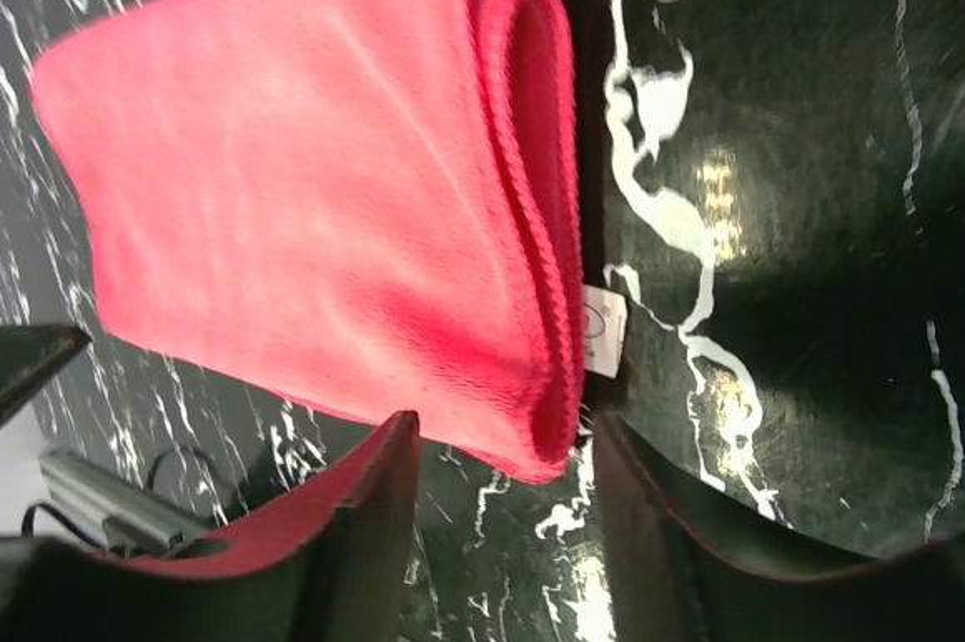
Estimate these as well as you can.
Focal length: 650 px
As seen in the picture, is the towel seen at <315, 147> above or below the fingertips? above
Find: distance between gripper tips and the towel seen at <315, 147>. 0.120 meters
